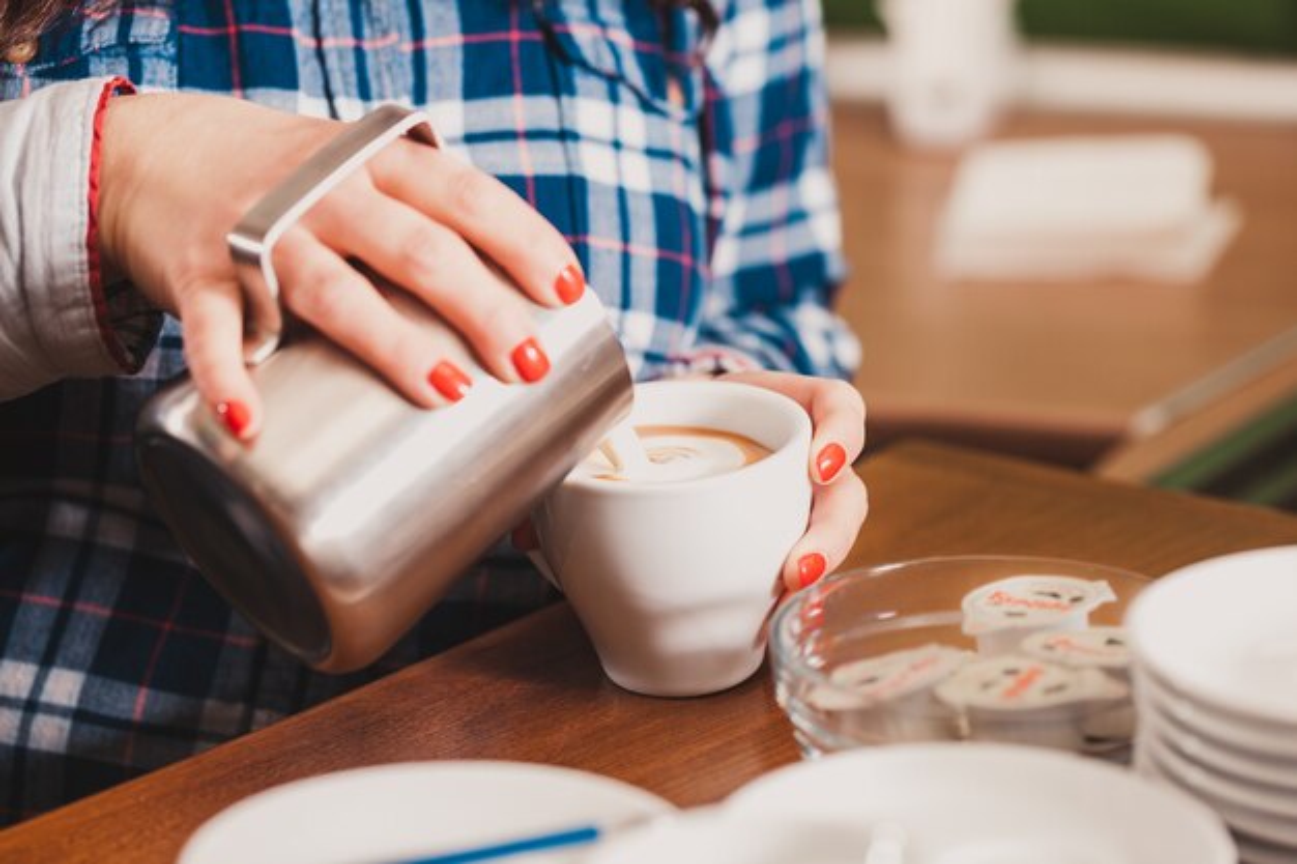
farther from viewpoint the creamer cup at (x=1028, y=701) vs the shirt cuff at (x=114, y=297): The shirt cuff.
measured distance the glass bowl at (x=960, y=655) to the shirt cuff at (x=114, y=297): 27.9 centimeters.
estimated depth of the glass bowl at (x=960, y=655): 76.6 centimeters.
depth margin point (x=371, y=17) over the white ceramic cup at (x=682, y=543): 22.5 centimeters.
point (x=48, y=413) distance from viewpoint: 100.1 centimeters.
